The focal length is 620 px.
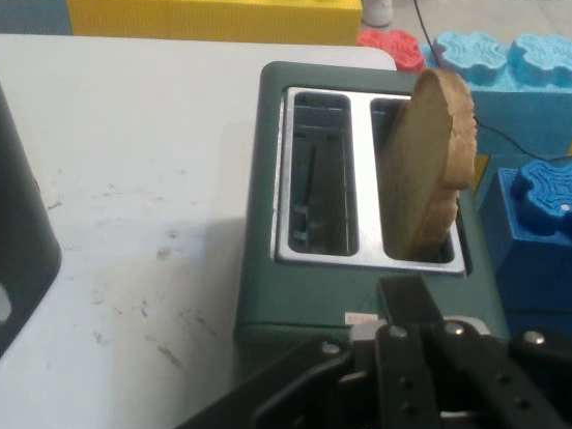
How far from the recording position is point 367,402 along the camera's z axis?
14.0 cm

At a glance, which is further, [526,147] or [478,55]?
[526,147]

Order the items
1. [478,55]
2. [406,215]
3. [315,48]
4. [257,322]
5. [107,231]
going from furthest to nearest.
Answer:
[478,55], [315,48], [107,231], [406,215], [257,322]

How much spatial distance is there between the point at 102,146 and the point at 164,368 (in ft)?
0.80

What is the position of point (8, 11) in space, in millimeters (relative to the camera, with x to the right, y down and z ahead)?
(-431, -316, 983)

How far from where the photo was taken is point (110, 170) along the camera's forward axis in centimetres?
56.9

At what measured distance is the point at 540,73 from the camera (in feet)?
3.82

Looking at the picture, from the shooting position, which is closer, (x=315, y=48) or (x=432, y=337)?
(x=432, y=337)

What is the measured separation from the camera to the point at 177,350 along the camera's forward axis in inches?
17.61

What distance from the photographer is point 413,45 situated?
1.19 m

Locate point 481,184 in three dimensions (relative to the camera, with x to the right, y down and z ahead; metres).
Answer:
(0.411, -0.062, 1.321)

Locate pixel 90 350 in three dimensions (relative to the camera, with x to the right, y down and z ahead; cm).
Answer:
(-13.6, 9.5, 44.3)

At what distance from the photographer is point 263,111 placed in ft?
1.29

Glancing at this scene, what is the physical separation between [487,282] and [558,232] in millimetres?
674

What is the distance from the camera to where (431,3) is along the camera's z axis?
2.14 metres

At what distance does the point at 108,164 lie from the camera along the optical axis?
574 millimetres

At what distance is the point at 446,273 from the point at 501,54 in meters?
0.99

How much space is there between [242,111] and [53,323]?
0.29 meters

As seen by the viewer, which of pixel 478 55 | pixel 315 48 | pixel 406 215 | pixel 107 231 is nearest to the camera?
pixel 406 215

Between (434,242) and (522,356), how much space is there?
19.7 cm

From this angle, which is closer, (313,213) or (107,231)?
(313,213)

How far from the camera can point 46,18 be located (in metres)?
0.99

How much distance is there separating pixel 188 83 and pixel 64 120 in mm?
133
